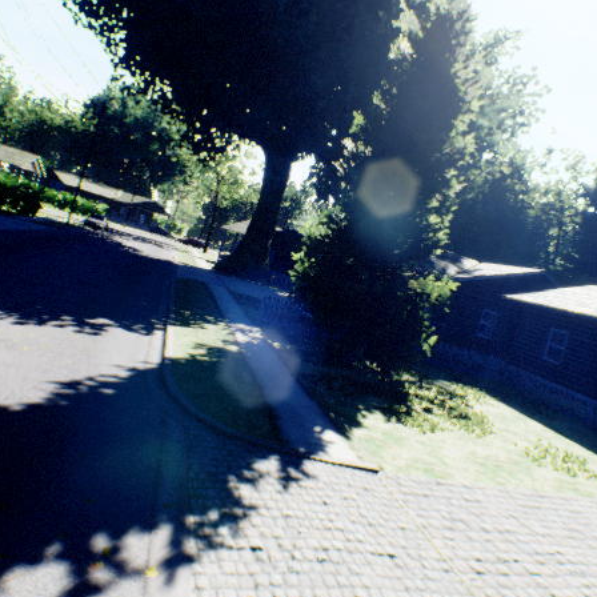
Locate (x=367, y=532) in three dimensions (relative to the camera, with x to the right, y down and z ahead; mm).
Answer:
(886, 2892, 5513)

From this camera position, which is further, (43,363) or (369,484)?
(43,363)

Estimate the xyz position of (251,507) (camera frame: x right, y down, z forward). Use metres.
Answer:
(-0.54, 2.48, 5.41)

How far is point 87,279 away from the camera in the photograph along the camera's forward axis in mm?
17403

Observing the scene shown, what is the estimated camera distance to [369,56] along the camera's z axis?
94.8 feet

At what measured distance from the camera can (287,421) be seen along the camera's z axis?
826cm

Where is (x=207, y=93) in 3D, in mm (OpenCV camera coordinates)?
(-6555, -15011, 30698)

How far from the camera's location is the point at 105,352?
960cm

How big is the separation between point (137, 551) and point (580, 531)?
7.22 meters

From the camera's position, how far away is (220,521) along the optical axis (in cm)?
500

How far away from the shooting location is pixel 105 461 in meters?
5.58

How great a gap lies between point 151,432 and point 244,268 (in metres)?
35.7

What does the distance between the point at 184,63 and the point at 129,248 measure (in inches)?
612

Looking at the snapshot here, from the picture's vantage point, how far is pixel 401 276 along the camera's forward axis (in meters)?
15.9

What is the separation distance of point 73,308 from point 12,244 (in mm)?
11136

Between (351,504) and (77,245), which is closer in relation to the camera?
(351,504)

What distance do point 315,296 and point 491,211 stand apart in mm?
38426

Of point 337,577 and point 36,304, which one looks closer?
point 337,577

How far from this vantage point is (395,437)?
370 inches

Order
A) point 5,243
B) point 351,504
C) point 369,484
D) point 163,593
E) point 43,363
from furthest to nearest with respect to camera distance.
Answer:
point 5,243
point 43,363
point 369,484
point 351,504
point 163,593

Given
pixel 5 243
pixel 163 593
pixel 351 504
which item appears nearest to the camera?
pixel 163 593

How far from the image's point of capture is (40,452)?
542cm

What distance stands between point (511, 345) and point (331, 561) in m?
23.3
